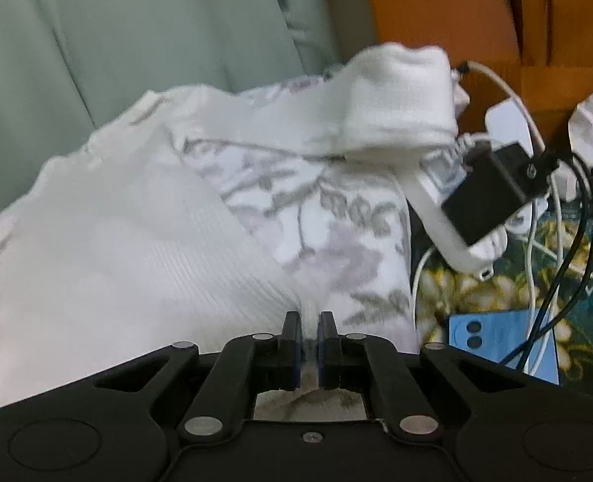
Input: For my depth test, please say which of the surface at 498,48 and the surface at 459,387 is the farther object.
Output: the surface at 498,48
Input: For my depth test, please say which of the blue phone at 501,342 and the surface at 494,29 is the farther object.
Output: the surface at 494,29
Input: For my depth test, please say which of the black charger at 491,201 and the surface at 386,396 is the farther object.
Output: the black charger at 491,201
